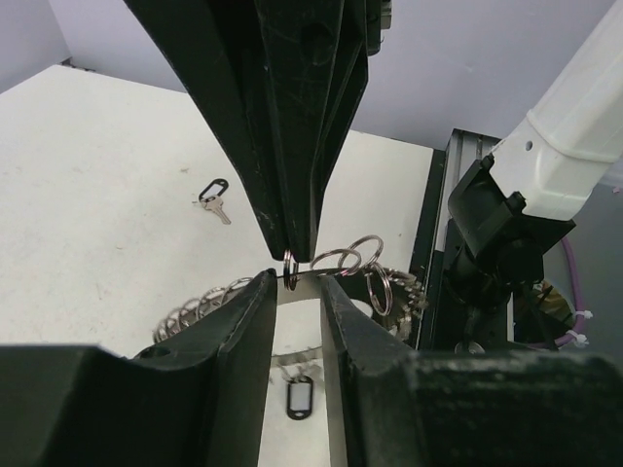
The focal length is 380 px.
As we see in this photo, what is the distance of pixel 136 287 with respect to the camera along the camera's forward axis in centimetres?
39.4

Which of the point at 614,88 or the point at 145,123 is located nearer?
the point at 614,88

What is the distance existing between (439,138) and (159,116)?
1.481 ft

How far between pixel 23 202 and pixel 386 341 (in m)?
0.54

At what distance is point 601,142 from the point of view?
241 mm

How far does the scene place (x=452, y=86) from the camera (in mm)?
556

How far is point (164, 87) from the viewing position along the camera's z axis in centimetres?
72.4

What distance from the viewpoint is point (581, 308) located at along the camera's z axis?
0.40 meters

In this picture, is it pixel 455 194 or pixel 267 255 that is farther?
pixel 267 255

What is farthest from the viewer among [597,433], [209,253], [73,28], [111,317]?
[73,28]

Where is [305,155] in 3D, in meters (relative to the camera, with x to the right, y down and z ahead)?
(-0.001, -0.024, 0.112)

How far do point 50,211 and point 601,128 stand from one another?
0.54m

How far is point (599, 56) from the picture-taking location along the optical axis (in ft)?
0.74

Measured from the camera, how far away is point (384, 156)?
562 mm

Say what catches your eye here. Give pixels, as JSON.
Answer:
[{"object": "keyring", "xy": [388, 289]}]

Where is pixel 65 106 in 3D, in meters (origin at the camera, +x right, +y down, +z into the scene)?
(-0.393, -0.212, 0.610)

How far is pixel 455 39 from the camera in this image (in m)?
0.51

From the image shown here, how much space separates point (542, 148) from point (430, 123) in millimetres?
369
